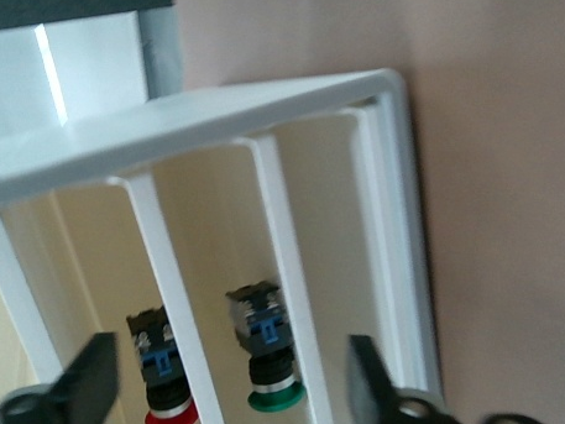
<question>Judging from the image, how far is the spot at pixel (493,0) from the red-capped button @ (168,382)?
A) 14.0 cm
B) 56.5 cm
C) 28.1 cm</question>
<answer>C</answer>
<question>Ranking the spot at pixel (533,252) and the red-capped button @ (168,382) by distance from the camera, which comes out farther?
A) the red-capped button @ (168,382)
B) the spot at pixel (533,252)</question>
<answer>A</answer>
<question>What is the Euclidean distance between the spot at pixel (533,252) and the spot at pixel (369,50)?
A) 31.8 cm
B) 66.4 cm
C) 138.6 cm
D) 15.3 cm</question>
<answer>D</answer>
